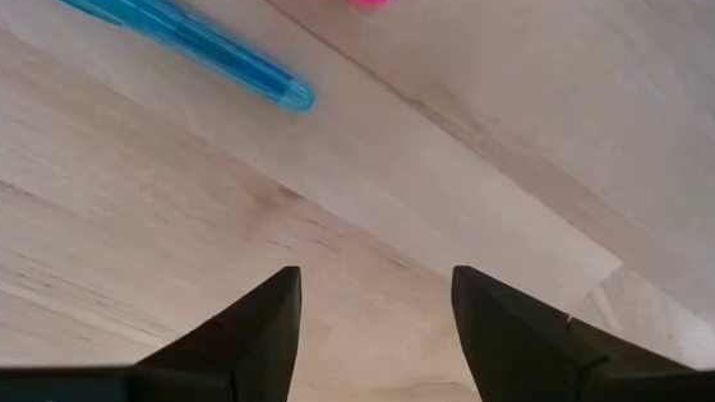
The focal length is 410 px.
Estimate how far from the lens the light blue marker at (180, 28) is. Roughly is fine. about 11 cm
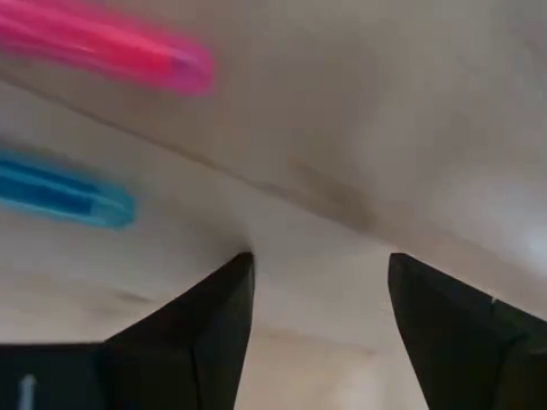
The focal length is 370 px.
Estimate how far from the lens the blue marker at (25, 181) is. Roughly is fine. about 8 cm
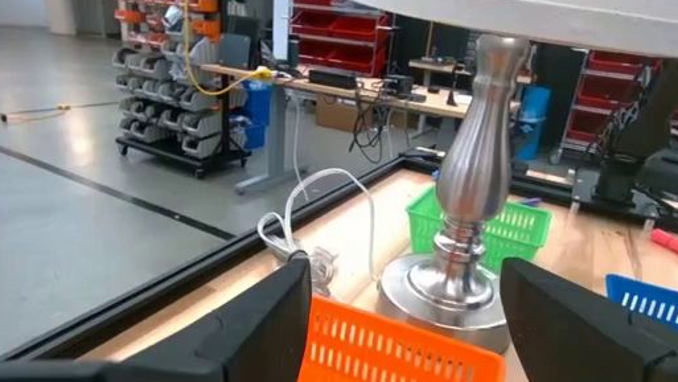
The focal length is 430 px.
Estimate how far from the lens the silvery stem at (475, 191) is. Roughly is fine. about 32 cm
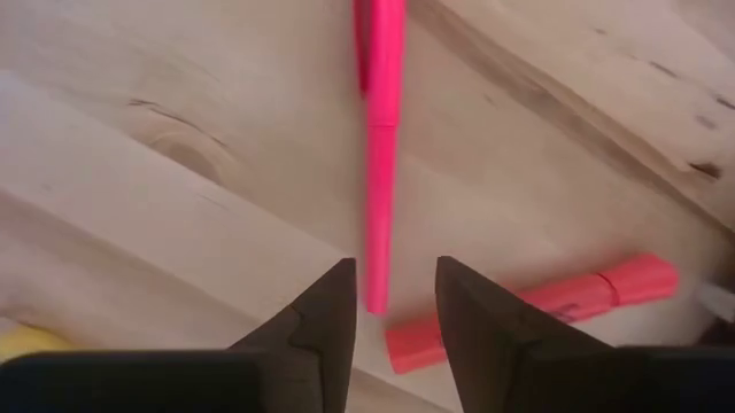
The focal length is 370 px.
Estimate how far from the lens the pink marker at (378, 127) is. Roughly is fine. about 13 cm
